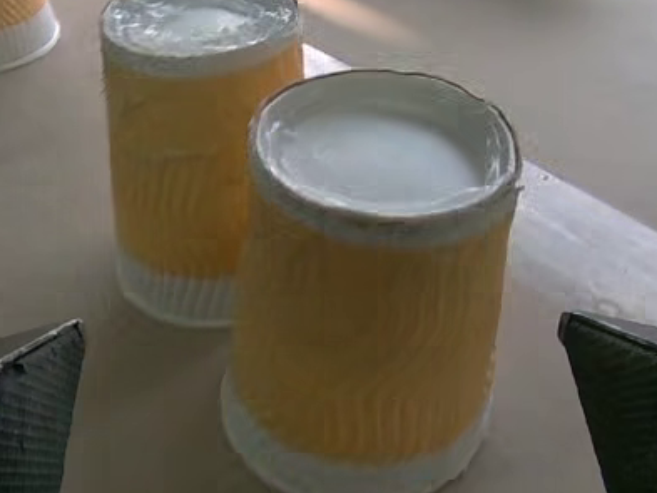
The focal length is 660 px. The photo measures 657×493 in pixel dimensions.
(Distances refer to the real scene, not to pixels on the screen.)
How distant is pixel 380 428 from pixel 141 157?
93 millimetres

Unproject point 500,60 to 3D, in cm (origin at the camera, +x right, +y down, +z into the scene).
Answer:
(8.3, -9.1, 33.3)

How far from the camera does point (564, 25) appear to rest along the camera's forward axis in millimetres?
363

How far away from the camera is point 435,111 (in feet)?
0.467

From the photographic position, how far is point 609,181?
260 mm

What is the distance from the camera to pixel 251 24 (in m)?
0.171

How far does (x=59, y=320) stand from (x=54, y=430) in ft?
0.412

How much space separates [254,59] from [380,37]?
0.203 metres

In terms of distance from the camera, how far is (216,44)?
0.534 feet

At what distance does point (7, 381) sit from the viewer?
72 mm

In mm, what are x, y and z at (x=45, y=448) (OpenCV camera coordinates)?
(-36, 26, 81)

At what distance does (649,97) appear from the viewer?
1.010 ft

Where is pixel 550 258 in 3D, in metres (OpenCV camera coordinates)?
(0.074, 0.004, 0.229)

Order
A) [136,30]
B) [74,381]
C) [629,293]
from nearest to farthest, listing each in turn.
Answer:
[74,381] < [136,30] < [629,293]

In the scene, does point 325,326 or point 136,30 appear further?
point 136,30

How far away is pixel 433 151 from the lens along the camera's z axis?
13.4 centimetres

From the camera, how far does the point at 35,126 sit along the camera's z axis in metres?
0.283

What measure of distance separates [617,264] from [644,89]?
125 mm

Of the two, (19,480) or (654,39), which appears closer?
(19,480)

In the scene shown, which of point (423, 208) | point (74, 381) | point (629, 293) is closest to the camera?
point (74, 381)

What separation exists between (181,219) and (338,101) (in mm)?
61

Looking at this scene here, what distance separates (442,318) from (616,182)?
0.159m

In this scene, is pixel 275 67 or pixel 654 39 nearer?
pixel 275 67
